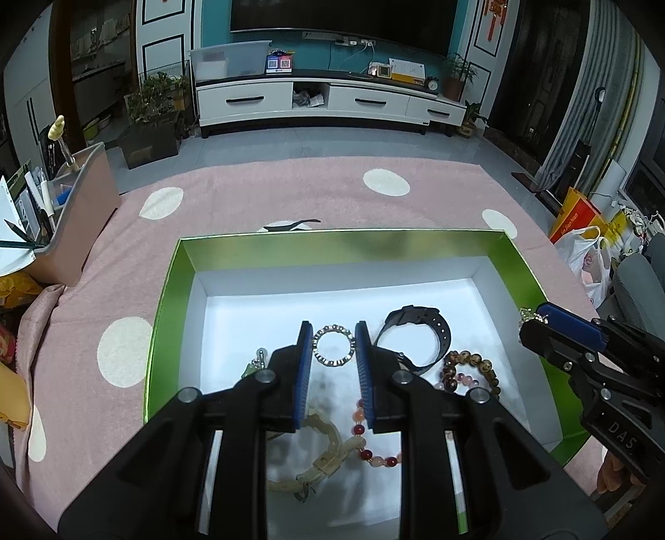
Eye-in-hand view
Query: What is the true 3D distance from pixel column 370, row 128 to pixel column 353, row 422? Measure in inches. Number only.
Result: 74.4
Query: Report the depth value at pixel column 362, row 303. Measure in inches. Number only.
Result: 8.6
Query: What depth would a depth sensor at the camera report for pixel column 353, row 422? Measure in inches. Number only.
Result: 6.0
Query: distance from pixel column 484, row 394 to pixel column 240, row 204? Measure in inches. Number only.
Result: 11.9
